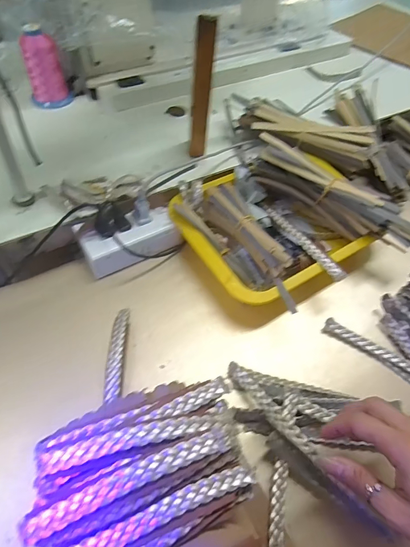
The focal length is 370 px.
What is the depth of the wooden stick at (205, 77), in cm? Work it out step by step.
Edge pixels: (208, 14), (195, 158)
Actual span ≈ 18.6 cm
Span in the image = √((208 − 195)² + (158 − 14)²) = 145 px
Distance from the camera = focal length × actual span ÷ span in the image = 370 × 18.6 ÷ 145 = 47.5 cm
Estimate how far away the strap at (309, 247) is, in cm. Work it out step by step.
Edge pixels: (263, 207), (344, 278)
Actual span ≈ 13.9 cm
Span in the image = √((344 − 263)² + (278 − 207)²) = 108 px
Distance from the camera = focal length × actual span ÷ span in the image = 370 × 13.9 ÷ 108 = 47.6 cm
